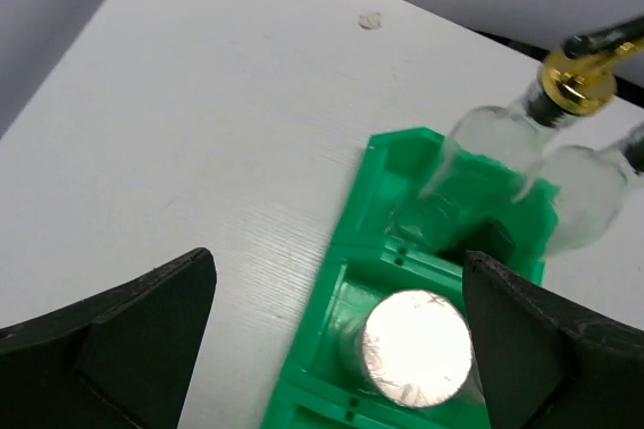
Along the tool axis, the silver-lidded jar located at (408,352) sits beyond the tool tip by 1.9 cm.
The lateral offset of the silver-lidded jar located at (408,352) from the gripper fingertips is 3.8 cm right.
